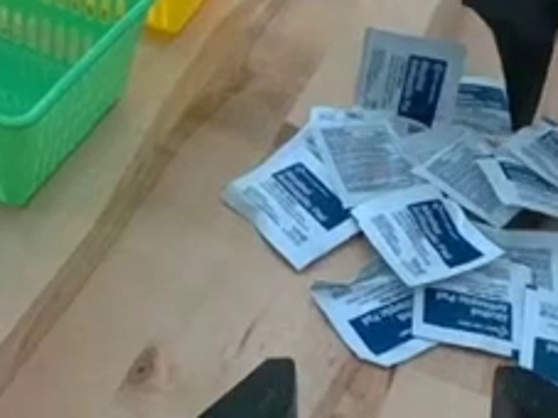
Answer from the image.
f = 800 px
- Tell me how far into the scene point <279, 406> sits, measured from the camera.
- The depth is 3.5 in.
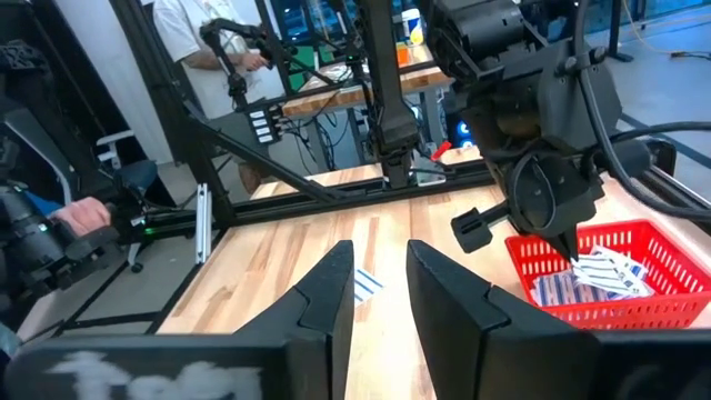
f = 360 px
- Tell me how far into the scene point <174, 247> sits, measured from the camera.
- The depth is 104.5 in.
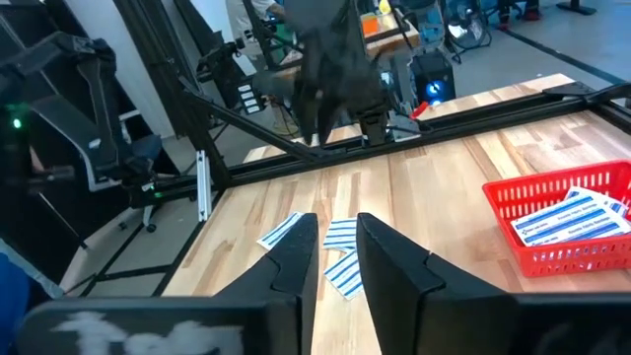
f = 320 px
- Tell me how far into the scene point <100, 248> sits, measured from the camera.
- The depth is 102.7 in.
